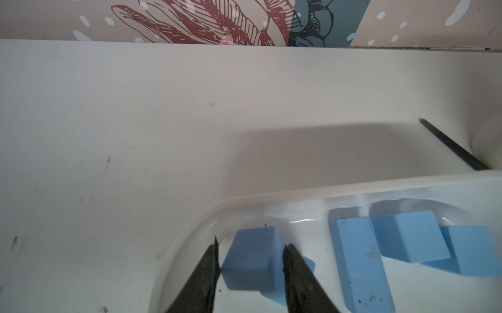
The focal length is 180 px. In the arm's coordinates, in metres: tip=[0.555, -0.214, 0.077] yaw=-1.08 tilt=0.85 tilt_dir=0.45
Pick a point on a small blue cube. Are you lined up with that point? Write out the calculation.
Small blue cube: pixel (251, 265)
Going straight down, the gripper lands at: (250, 252)
Offset right in the picture: about 0.000 m
Offset up in the picture: about -0.004 m
Picture right, in the arm's axes = (cos(yaw), sin(yaw)) = (cos(-1.08), sin(-1.08)) = (0.471, -0.882)
Picture up, in the arm's axes = (-sin(yaw), cos(yaw)) = (0.882, 0.471)
Move = offset right * picture right + offset up * picture up = 0.000 * (0.471, -0.882) + (-0.004) * (0.882, 0.471) = (-0.004, -0.002) m
Target = tip + move = (0.555, -0.214) + (-0.004, -0.002) = (0.551, -0.216) m
Length of the move = sqrt((-0.004)^2 + (-0.002)^2) = 0.004 m
Lined up (within 0.02 m)? 0.004 < 0.02, so yes
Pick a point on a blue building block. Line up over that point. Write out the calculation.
Blue building block: pixel (410, 240)
Going straight down, the gripper lands at: (250, 252)
Offset right in the picture: about 0.114 m
Offset up in the picture: about 0.003 m
Picture right, in the arm's axes = (cos(yaw), sin(yaw)) = (cos(-1.08), sin(-1.08)) = (0.471, -0.882)
Picture up, in the arm's axes = (-sin(yaw), cos(yaw)) = (0.882, 0.471)
Move = offset right * picture right + offset up * picture up = 0.114 * (0.471, -0.882) + 0.003 * (0.882, 0.471) = (0.056, -0.099) m
Target = tip + move = (0.555, -0.214) + (0.056, -0.099) = (0.611, -0.313) m
Length of the move = sqrt(0.056^2 + (-0.099)^2) = 0.114 m
Already lined up (within 0.02 m)? 0.114 >= 0.02, so no
